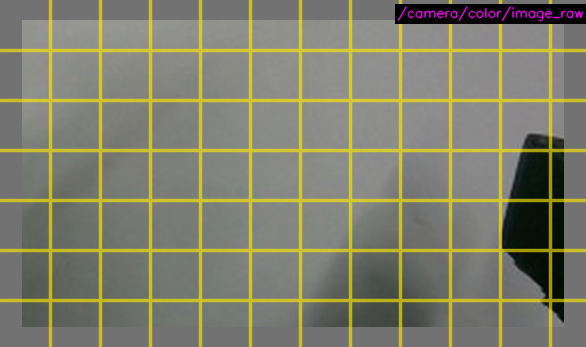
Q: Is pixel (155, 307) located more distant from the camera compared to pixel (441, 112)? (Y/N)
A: N
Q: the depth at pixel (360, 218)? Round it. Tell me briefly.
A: The picture puts pixel (360, 218) at a depth of 12 centimeters.
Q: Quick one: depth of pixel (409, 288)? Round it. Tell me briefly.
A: Pixel (409, 288) lies at roughly 12 centimeters from the camera.
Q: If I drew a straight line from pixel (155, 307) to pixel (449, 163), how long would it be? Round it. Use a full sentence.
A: Measured point to point, pixel (155, 307) and pixel (449, 163) are 8 centimeters apart.
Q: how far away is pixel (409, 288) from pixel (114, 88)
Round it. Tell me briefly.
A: Pixel (114, 88) and pixel (409, 288) sit about 8 centimeters from each other.
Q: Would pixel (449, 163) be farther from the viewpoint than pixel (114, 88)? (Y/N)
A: Y
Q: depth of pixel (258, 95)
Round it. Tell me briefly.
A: From the lens, pixel (258, 95) is about 13 centimeters away.
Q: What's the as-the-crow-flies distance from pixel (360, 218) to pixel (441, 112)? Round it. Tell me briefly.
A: Pixel (360, 218) and pixel (441, 112) sit about 4 centimeters from each other.
